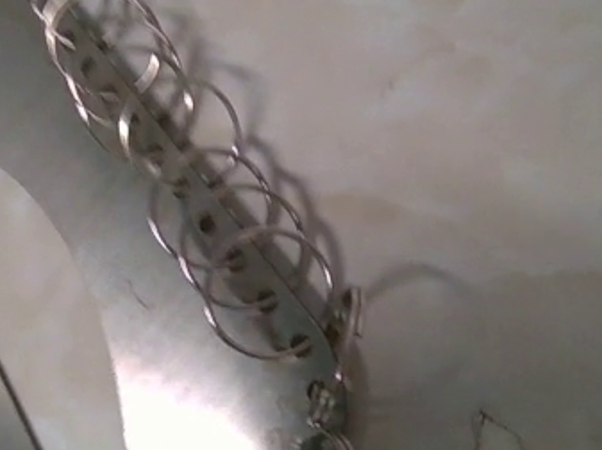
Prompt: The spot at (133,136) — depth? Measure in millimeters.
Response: Maybe 148 millimeters.

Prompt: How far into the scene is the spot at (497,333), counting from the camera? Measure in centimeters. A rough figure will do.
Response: Looks like 11 centimeters.

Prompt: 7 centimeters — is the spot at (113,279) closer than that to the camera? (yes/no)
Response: no

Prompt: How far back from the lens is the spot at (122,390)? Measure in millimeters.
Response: The depth is 136 millimeters.

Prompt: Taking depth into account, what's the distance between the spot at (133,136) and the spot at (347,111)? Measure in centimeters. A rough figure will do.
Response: Approximately 5 centimeters.

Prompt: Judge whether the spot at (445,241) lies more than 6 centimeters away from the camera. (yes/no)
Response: yes

